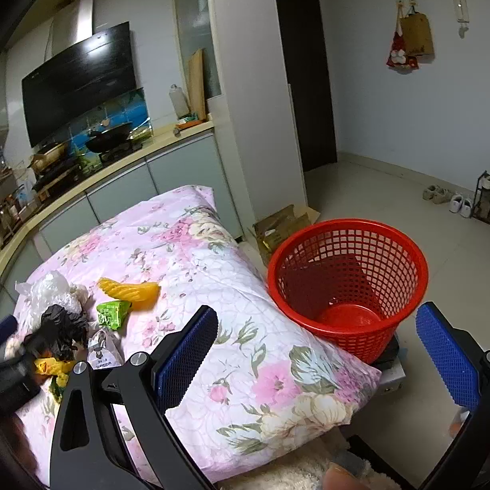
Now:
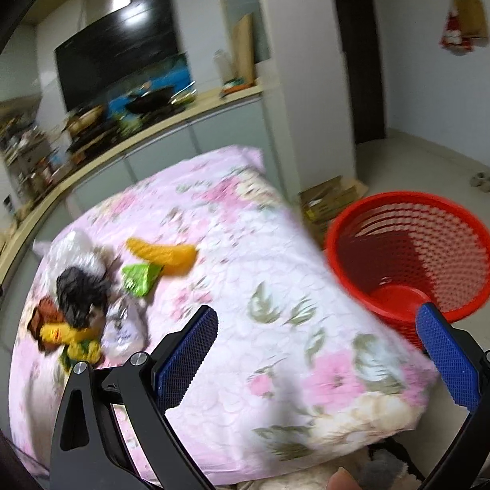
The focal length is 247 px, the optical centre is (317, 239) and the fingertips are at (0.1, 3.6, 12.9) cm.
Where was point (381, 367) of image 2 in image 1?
[315, 373]
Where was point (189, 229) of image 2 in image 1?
[150, 269]
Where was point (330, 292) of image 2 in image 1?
[270, 315]
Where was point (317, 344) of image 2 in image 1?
[259, 357]
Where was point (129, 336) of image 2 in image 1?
[109, 363]
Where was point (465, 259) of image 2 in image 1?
[399, 274]
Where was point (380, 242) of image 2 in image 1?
[322, 267]
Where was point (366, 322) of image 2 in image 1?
[301, 337]
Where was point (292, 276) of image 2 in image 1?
[238, 304]
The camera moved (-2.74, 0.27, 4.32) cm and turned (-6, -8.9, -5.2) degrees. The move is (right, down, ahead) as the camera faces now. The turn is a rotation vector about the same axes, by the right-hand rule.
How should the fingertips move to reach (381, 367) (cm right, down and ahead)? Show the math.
Same point in image 1: (315, 373)
Lens distortion: too large to triangulate
Depth by eye: about 15.5 cm
Right of the camera: about 4.6 cm
Down from the camera: about 9.2 cm
Offset = (right, down, depth) - fingertips = (4.6, 9.2, 15.5) - (0.1, 3.6, 12.9) = (4.5, 5.6, 2.6) cm
Would the fingertips close on that exact spot? no
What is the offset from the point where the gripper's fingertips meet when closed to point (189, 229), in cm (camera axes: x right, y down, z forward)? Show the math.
Same point in image 1: (150, 269)
Lens distortion: too large to triangulate
Depth by eye: about 30.5 cm
Right of the camera: about -17.6 cm
Down from the camera: about -1.3 cm
Offset = (right, down, depth) - fingertips = (-17.6, -1.3, 30.5) - (0.1, 3.6, 12.9) = (-17.7, -4.9, 17.6) cm
Would the fingertips close on that exact spot? no
